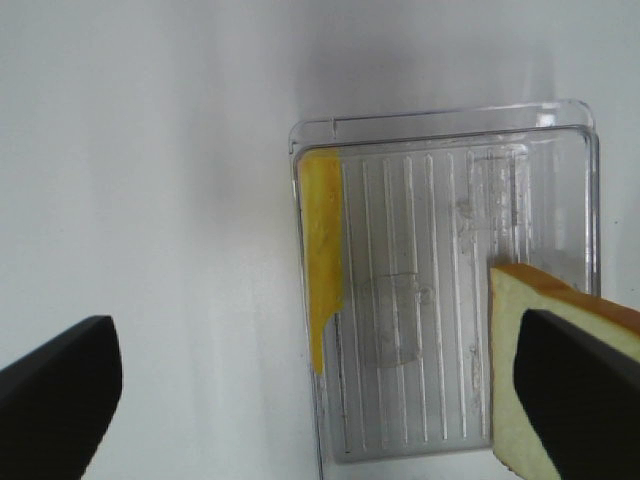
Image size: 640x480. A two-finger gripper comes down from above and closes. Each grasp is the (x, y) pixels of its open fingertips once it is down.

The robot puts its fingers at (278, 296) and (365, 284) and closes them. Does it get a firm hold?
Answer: Yes

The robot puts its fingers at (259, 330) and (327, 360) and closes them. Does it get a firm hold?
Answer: No

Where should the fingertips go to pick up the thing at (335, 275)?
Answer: [[283, 267], [356, 263]]

